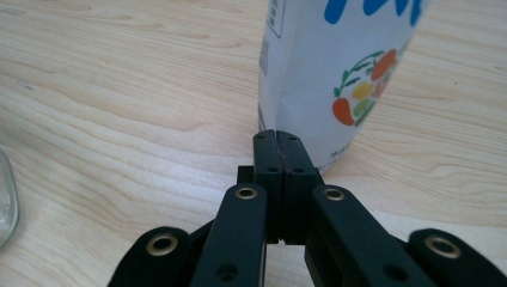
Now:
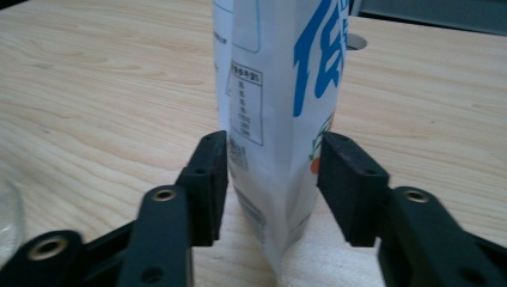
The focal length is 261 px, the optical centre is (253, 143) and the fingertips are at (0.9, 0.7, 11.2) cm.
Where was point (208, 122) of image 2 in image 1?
[220, 79]
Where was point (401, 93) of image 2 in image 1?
[421, 53]
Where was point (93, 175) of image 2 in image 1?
[93, 136]
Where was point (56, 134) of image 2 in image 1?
[41, 91]
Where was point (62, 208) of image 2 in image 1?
[61, 173]
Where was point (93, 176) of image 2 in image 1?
[93, 137]
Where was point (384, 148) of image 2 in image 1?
[410, 110]
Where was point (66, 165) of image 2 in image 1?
[59, 126]
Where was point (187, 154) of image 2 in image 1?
[200, 114]
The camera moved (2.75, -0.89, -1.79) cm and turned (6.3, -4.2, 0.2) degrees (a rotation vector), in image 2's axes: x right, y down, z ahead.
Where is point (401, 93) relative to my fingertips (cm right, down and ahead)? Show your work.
Match in image 1: (421, 53)
Lens distortion: small
With the camera's turn undone = (421, 53) rotated by (-6.3, 4.2, -0.2) degrees = (443, 80)
Disparity in x = 443 - 401 = 42 px
Pixels from centre = 443 - 253 = 190 px
Depth = (focal length × move right - pixels from centre × move ahead) / disparity = (261 × 2.75 - 190 × (-1.79)) / 42 = (717.75 - (-340.1)) / 42 = 1057.85 / 42 = 25.2 cm
Right of the camera = (x - centre x) × depth / focal length = (401 - 253) × 25.2 / 261 = 14.3 cm
Down from the camera = (y - centre y) × depth / focal length = (93 - 143) × 25.2 / 261 = -4.8 cm
From the fingertips = (right, down, depth) - fingertips = (14.3, -4.8, 25.2) - (0.9, 0.7, 11.2) = (13.4, -5.5, 14.0) cm
Would the fingertips close on that exact spot? no
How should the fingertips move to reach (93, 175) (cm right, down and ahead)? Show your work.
Match in image 1: (93, 136)
Lens distortion: small
With the camera's turn undone = (93, 136) rotated by (-6.3, 4.2, -0.2) degrees = (118, 165)
Disparity in x = 118 - 93 = 25 px
Pixels from centre = 118 - 253 = -135 px
Depth = (focal length × move right - pixels from centre × move ahead) / disparity = (261 × 2.75 - (-135) × (-1.79)) / 25 = (717.75 - 241.65) / 25 = 476.1 / 25 = 19.0 cm
Right of the camera = (x - centre x) × depth / focal length = (93 - 253) × 19.0 / 261 = -11.6 cm
Down from the camera = (y - centre y) × depth / focal length = (175 - 143) × 19.0 / 261 = 2.3 cm
From the fingertips = (right, down, depth) - fingertips = (-11.6, 2.3, 19.0) - (0.9, 0.7, 11.2) = (-12.5, 1.6, 7.8) cm
Would the fingertips close on that exact spot? no
